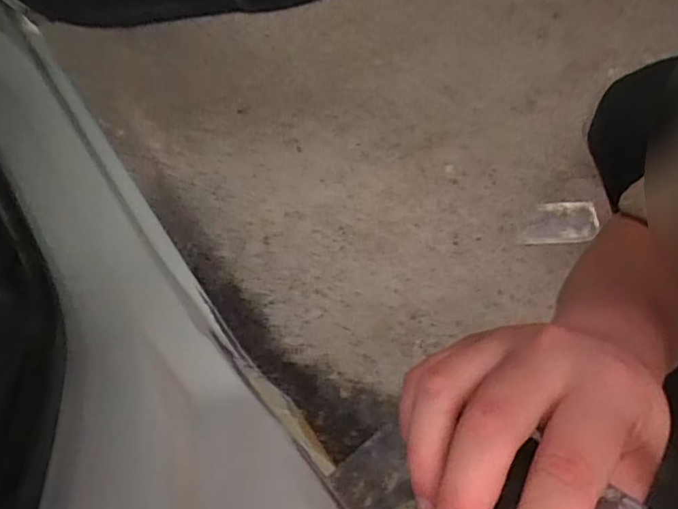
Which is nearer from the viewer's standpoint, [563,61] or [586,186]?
[586,186]

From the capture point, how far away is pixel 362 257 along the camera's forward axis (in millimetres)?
888

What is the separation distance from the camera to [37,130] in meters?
0.598

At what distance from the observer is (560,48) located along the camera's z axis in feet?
3.697

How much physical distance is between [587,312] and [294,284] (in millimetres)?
600

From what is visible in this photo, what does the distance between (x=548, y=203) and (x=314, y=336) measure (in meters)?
0.469

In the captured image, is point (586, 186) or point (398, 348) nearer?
point (398, 348)

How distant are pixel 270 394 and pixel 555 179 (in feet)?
2.396

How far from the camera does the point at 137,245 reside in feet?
1.817

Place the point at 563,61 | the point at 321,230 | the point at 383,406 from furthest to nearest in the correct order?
the point at 563,61 > the point at 321,230 > the point at 383,406

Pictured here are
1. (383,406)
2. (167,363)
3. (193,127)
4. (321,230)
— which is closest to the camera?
(167,363)

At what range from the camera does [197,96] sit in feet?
3.347

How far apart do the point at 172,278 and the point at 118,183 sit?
14.5 cm

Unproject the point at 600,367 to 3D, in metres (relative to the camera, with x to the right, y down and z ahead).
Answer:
(0.096, 0.041, 0.198)

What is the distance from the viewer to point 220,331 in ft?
1.721

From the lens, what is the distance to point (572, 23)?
116.9cm

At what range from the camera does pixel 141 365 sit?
1.388 ft

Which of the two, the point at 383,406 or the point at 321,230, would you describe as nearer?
the point at 383,406

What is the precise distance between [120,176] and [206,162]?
13.96 inches

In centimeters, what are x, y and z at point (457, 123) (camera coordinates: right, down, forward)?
(22.4, -24.6, 101.8)

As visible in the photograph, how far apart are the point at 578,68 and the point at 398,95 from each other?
40.1cm

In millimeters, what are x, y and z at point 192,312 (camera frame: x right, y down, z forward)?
(-139, 55, 512)

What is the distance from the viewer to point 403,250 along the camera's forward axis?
90.0cm
